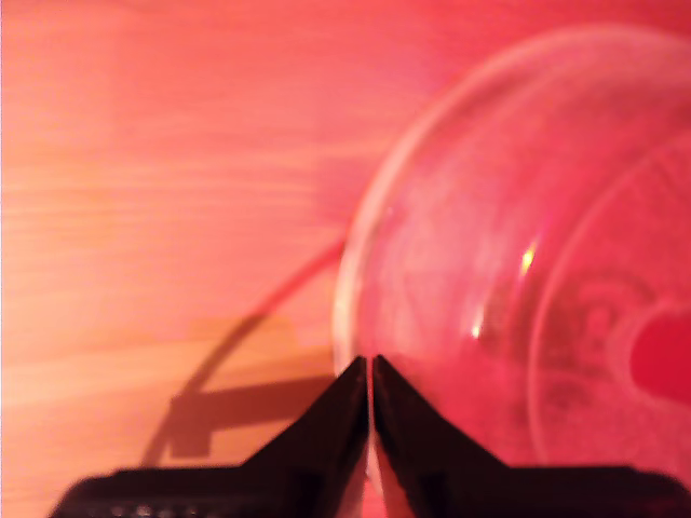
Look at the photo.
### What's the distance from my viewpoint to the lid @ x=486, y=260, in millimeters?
160 mm

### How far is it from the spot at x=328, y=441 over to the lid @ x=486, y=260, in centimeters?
9.4 cm

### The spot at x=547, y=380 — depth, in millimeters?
168 mm

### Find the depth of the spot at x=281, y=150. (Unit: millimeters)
144 mm

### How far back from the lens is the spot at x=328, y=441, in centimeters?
8.7 cm

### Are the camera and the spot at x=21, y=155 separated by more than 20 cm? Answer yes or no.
no

